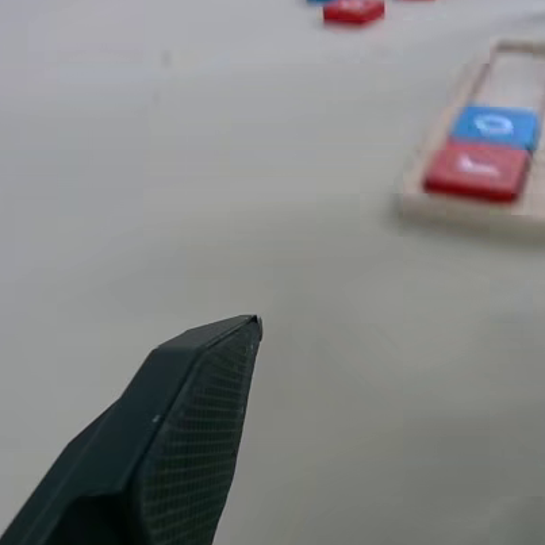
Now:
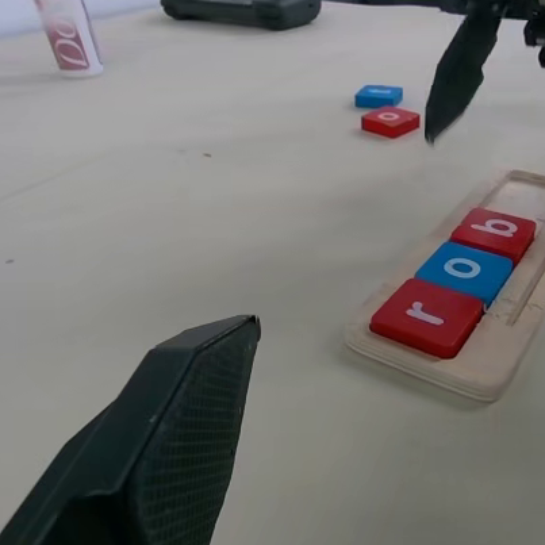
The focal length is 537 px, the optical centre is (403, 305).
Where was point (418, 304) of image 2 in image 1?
[465, 158]
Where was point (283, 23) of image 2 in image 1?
out of view
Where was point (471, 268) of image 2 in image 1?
[502, 123]
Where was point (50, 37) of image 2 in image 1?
out of view
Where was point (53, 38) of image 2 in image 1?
out of view
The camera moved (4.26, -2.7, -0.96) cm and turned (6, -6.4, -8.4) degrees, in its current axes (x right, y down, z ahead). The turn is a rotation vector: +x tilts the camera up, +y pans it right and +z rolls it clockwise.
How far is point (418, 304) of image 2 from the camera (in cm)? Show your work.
In image 1: (465, 158)
Lens distortion: small
Corrected for the turn = (465, 158) rotated by (-6, 6.4, 8.4) degrees = (542, 229)
Shift in x = 542 - 418 = 124 px
Pixels from centre = 542 - 403 = 139 px
Depth = (focal length × move right - pixels from centre × move ahead) / shift = (537 × 4.26 - 139 × (-0.96)) / 124 = (2287.62 - (-133.44)) / 124 = 2421.06 / 124 = 19.5 cm
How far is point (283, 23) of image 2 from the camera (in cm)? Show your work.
In image 1: out of view, so can't triangulate
Estimated depth ≈ 62.9 cm
